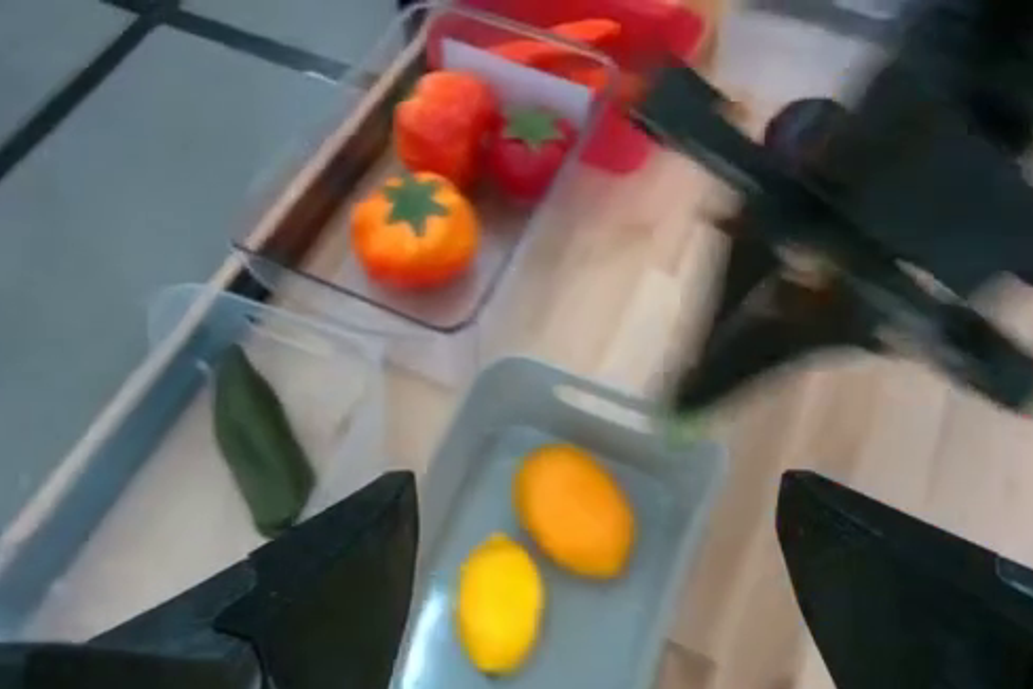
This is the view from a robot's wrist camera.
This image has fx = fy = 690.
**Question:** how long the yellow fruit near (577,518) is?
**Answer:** Approximately 7.6 cm

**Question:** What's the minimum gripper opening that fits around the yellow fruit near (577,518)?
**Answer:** Approximately 5.2 cm

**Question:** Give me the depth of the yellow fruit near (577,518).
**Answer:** Approximately 35.6 cm

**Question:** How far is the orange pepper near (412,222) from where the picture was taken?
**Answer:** Approximately 43.0 cm

